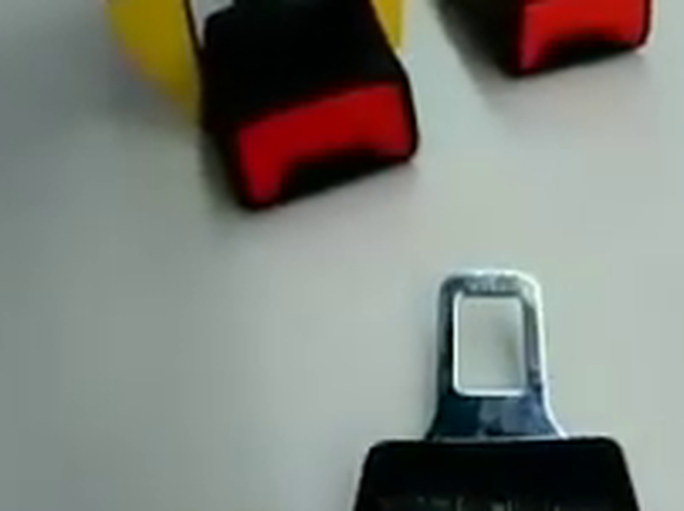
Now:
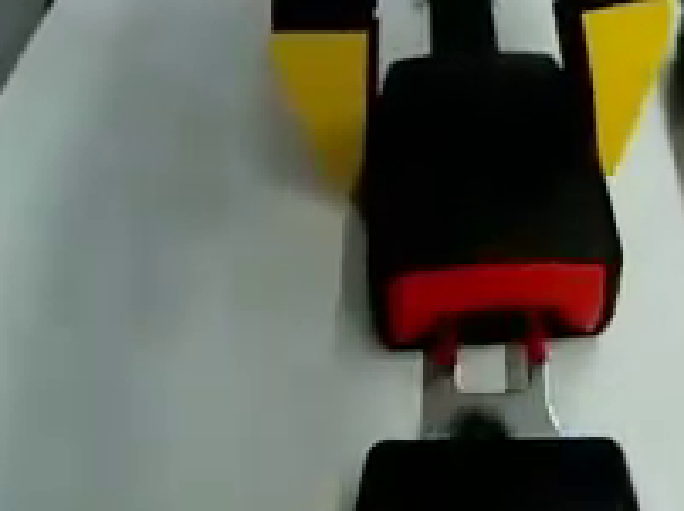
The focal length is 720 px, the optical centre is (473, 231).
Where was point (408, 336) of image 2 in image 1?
[263, 192]
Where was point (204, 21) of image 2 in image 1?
[51, 44]
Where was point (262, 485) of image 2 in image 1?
[169, 348]
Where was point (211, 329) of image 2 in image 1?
[104, 250]
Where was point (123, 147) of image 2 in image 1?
[4, 148]
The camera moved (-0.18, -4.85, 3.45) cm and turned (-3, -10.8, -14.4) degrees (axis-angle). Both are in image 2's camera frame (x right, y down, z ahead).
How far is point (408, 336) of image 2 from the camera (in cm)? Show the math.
Match in image 1: (263, 192)
Lens distortion: small
Corrected for the turn = (263, 192) rotated by (3, 10.8, 14.4) degrees = (422, 123)
Disparity in y = 123 − 336 = -213 px
Pixels from centre = 123 − 231 = -108 px
Depth = (focal length × move down − pixels from centre × move ahead) / disparity = (720 × (-4.85) − (-108) × 3.45) / (-213) = (-3492 − (-372.6)) / (-213) = -3119.4 / (-213) = 14.6 cm
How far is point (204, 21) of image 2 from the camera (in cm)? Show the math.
Match in image 1: (51, 44)
Lens distortion: too large to triangulate
Depth ≈ 22.9 cm
